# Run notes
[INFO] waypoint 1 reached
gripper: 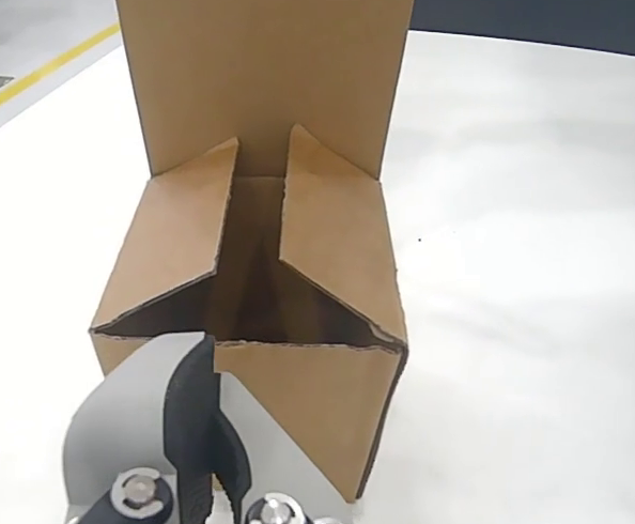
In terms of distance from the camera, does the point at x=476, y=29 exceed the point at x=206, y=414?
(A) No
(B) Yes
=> (B) Yes
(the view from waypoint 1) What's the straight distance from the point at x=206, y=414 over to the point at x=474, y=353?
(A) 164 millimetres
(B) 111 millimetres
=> (A) 164 millimetres
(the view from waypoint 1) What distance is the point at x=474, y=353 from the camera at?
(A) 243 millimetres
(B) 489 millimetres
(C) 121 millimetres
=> (A) 243 millimetres
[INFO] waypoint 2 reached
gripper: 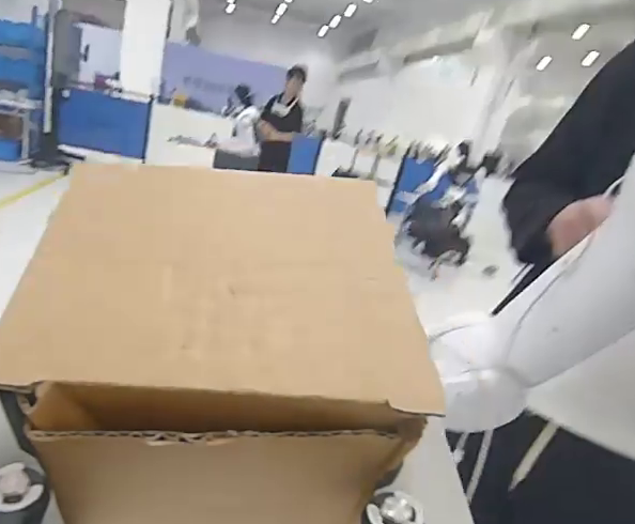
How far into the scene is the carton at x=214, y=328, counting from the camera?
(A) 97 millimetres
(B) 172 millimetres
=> (A) 97 millimetres
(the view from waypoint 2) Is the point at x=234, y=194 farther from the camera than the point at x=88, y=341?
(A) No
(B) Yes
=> (B) Yes
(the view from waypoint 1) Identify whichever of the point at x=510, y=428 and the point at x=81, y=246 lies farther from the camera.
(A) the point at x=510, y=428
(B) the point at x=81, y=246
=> (B) the point at x=81, y=246
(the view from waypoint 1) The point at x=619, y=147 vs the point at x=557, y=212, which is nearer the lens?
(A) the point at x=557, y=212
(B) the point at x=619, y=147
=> (A) the point at x=557, y=212
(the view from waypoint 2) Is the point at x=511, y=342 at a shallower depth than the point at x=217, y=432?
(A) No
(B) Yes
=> (A) No
